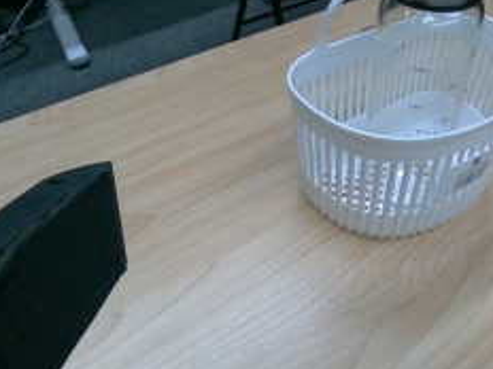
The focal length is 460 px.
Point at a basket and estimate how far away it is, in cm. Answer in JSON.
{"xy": [413, 141], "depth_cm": 23.9}
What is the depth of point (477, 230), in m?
0.321
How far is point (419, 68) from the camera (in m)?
0.250
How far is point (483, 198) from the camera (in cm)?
34.1
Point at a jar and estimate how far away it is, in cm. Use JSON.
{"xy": [434, 30], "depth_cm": 23.5}
